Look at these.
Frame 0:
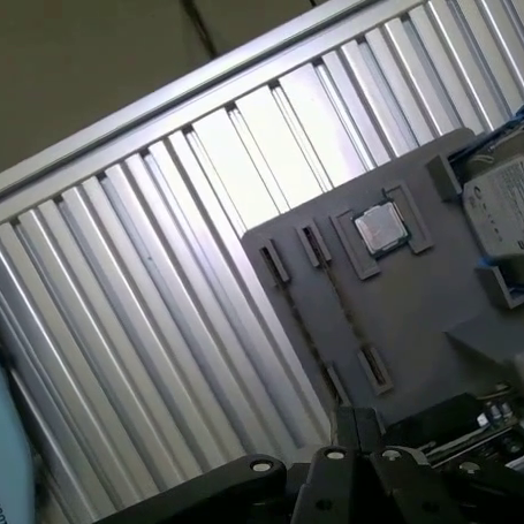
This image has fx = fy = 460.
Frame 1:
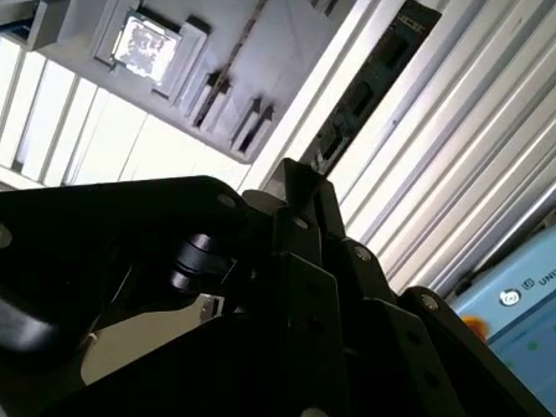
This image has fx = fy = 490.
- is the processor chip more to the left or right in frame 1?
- left
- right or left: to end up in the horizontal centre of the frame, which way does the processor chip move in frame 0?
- left
